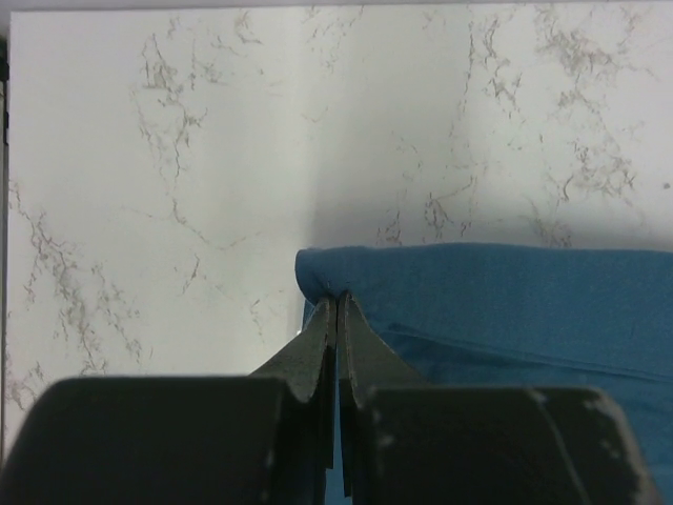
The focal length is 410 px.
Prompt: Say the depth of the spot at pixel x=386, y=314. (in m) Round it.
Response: 0.19 m.

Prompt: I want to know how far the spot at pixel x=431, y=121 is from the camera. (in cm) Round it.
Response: 23 cm.

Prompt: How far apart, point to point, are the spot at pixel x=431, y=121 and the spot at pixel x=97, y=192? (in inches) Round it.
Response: 7 in.

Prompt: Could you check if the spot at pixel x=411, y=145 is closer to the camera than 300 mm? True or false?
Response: True.

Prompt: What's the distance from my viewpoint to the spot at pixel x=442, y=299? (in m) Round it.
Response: 0.19 m.

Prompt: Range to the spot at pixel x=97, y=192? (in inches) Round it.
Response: 9 in.

